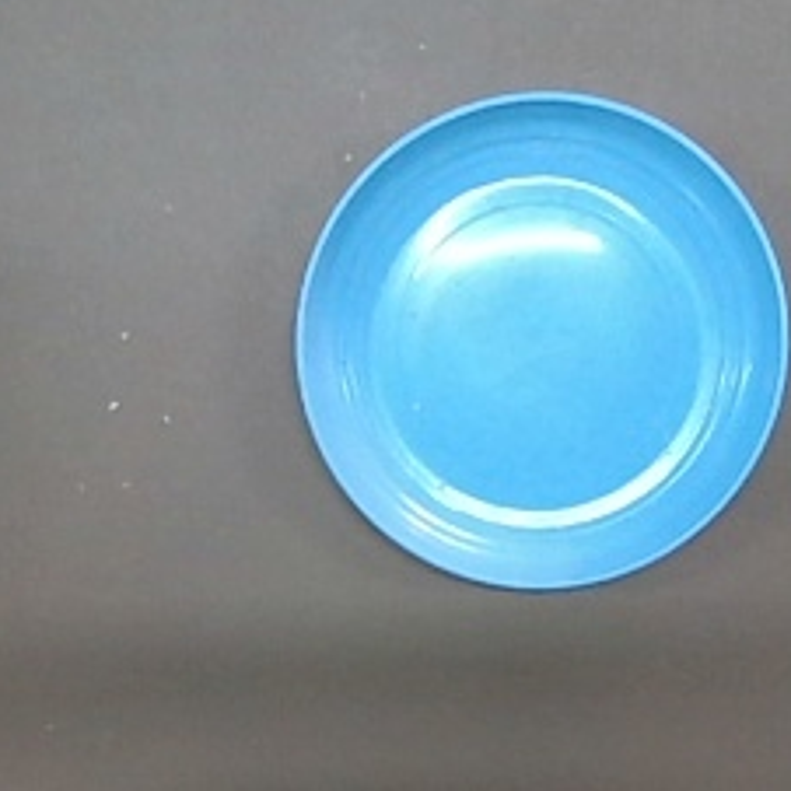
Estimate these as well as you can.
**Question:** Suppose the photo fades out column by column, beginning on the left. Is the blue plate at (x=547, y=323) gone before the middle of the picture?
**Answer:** No

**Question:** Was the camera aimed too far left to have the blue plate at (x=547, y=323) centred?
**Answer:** Yes

